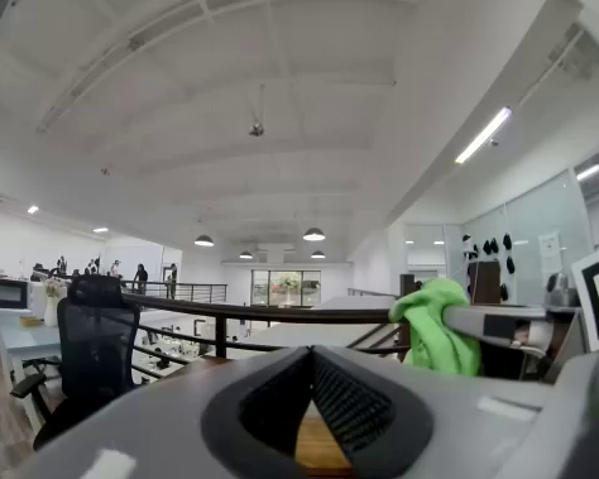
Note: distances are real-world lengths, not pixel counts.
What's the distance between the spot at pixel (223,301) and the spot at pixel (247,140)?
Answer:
5.65 metres
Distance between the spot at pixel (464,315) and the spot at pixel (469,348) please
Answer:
0.03 metres
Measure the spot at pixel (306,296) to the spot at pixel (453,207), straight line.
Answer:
5.25 metres
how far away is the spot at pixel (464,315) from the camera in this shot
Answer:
0.14 metres
